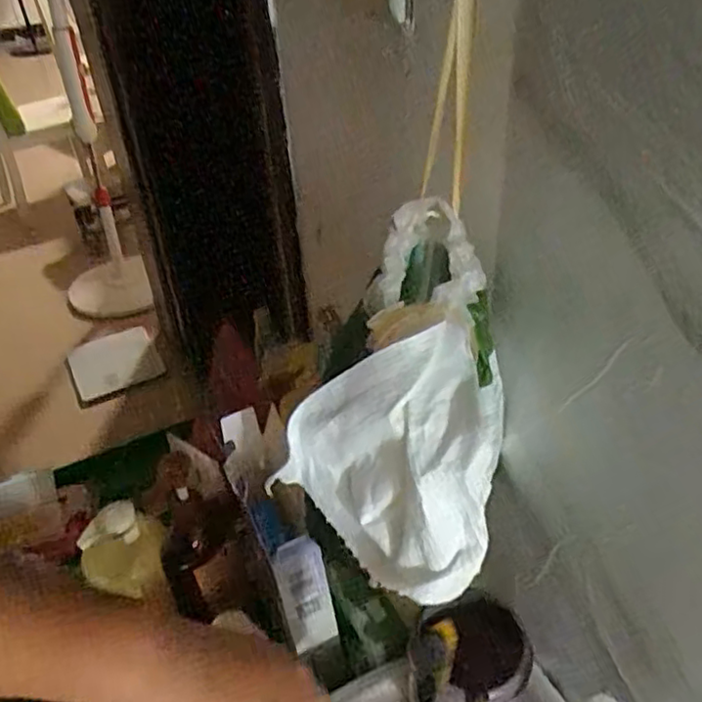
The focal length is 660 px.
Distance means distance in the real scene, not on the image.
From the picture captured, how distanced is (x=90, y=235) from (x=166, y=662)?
2.33 meters

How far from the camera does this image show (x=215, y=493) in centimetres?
62.2

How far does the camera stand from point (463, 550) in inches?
13.50

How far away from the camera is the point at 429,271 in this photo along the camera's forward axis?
426mm

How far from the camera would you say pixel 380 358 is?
34.9 cm

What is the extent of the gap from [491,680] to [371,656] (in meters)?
0.19

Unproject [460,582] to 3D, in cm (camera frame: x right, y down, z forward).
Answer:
(5.7, 12.2, 34.5)

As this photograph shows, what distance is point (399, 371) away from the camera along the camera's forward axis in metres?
0.34

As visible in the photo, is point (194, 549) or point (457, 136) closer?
point (457, 136)

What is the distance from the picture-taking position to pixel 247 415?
0.61 m

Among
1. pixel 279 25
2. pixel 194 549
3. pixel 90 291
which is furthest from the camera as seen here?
pixel 90 291

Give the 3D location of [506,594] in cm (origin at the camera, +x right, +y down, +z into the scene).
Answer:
(12.3, 19.3, 51.8)

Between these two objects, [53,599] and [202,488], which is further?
[202,488]

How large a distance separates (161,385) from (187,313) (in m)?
0.33

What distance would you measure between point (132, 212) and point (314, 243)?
1.83 m

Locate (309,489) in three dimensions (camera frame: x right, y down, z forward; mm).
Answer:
(-26, 87, 411)

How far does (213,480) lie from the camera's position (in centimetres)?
62.4

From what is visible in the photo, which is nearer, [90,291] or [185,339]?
[185,339]

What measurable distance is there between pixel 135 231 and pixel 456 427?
2.42 meters

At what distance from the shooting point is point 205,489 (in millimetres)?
623

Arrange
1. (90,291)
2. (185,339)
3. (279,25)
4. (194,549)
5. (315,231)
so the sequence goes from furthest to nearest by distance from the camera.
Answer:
(90,291)
(185,339)
(315,231)
(194,549)
(279,25)

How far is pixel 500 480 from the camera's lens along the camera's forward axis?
500 millimetres

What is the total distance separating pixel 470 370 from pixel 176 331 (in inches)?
70.00
